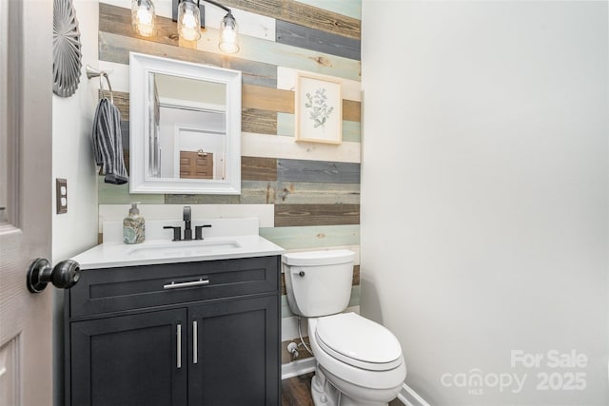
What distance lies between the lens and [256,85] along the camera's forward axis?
1746 mm

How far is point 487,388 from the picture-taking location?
118cm

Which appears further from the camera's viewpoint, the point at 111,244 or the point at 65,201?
the point at 111,244

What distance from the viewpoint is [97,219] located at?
4.68ft

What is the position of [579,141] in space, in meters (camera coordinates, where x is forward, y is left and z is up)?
(0.92, -0.89, 0.20)

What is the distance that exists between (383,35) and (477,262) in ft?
4.78

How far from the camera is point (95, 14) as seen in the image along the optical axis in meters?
1.39

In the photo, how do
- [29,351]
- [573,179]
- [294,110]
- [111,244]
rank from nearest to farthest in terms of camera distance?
[29,351], [573,179], [111,244], [294,110]

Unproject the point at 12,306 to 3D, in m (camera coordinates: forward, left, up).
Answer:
(0.47, 0.48, -0.17)

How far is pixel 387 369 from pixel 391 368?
0.02m

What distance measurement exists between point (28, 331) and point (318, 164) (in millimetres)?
1588

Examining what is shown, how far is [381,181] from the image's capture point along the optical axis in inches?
71.3

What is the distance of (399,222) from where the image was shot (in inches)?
65.2

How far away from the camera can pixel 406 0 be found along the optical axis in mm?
1606

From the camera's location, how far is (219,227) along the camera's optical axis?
1.64m

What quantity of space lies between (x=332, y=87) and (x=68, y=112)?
143cm

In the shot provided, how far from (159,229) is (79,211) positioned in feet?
1.24

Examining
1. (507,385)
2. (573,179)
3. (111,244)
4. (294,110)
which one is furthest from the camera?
(294,110)

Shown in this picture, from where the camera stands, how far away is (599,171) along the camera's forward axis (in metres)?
0.88

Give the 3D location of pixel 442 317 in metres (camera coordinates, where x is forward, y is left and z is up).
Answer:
(1.38, -0.67, -0.55)

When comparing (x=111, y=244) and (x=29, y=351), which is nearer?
(x=29, y=351)

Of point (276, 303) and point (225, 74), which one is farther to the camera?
point (225, 74)

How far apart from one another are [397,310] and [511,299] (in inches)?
26.1
